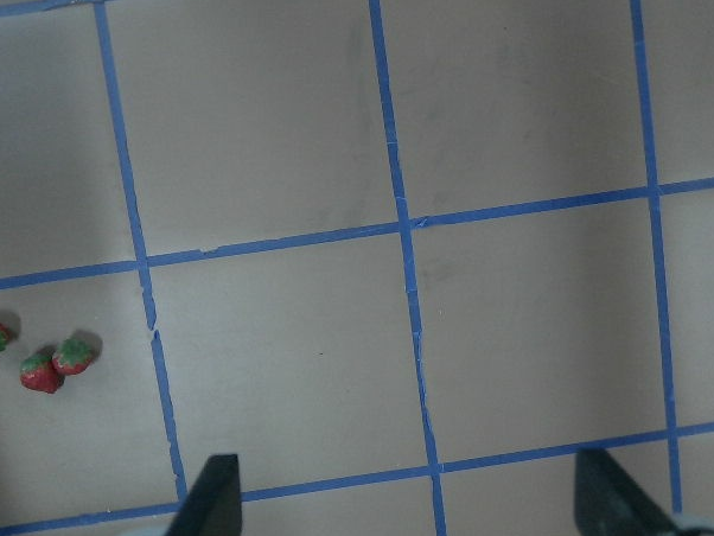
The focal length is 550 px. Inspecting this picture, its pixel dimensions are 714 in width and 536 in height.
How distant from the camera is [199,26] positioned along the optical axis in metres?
0.487

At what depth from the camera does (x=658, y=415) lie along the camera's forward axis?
21.06 inches

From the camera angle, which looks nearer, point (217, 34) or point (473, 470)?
point (217, 34)

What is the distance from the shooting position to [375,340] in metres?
0.521

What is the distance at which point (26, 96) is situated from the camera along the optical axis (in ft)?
1.605

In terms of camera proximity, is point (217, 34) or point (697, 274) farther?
point (697, 274)

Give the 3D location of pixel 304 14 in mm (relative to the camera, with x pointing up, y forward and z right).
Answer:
(225, 488, -47)

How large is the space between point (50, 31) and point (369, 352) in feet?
1.328

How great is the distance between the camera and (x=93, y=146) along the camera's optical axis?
0.495 metres

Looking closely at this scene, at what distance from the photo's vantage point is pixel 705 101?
50.5 cm

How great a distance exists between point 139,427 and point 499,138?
43.2 cm

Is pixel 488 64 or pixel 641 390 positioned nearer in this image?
pixel 488 64

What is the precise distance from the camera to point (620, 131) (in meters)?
0.506

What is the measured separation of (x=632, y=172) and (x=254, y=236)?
357mm

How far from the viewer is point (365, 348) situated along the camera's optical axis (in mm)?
521

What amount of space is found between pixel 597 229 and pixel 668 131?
0.365ft

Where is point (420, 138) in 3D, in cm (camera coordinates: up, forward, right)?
(11.9, 50.2, 5.8)

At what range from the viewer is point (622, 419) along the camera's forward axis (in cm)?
53.5

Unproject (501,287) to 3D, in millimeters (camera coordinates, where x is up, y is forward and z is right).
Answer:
(-18, 519, 136)

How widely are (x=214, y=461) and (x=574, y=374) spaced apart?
46.3 cm

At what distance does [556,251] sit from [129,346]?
40.9 cm
